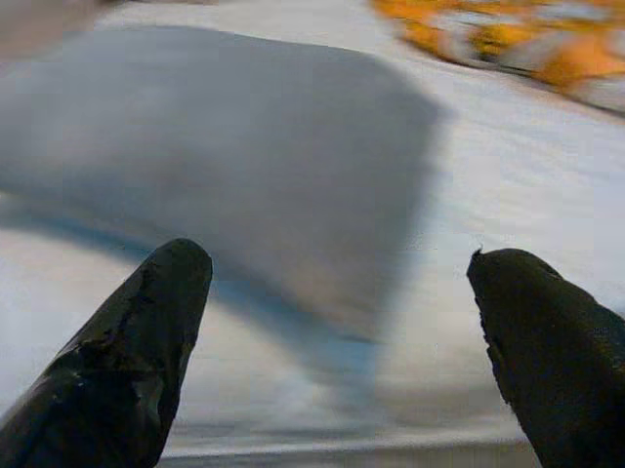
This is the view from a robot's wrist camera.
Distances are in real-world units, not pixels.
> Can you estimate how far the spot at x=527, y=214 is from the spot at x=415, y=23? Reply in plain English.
The real-world distance between the spot at x=415, y=23 and the spot at x=527, y=214 is approximately 64 centimetres.
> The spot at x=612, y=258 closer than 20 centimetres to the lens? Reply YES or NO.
NO
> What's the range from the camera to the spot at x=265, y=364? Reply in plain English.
The spot at x=265, y=364 lies at roughly 29 centimetres from the camera.
